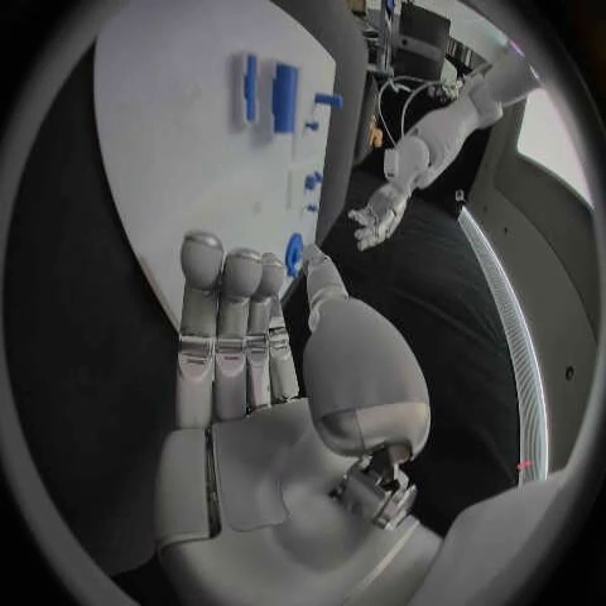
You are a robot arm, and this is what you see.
(1) What's the distance to the spot at (171, 147) from the camera position?
Solution: 7.8 centimeters.
(2) Could you tell me how far apart the spot at (408, 171) and the spot at (378, 279) really are?
Solution: 93.4 centimeters.
(3) quick check: the spot at (309, 216) or the spot at (346, 263) closer to cam?
Solution: The spot at (309, 216).
(4) Check if the spot at (408, 171) is closer to camera than the spot at (163, 187). Return a boolean.
Solution: False
